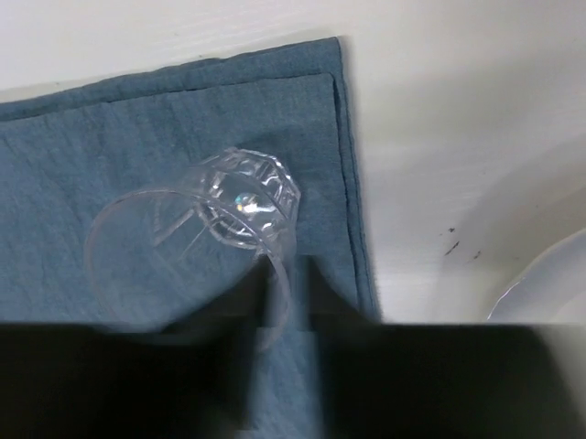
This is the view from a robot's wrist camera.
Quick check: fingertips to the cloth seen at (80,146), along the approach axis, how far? It's 98 mm.
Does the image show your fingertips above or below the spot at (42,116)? The fingertips appear below the spot at (42,116) in the image.
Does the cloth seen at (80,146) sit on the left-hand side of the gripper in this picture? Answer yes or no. Yes
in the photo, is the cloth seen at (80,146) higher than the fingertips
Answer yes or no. Yes.
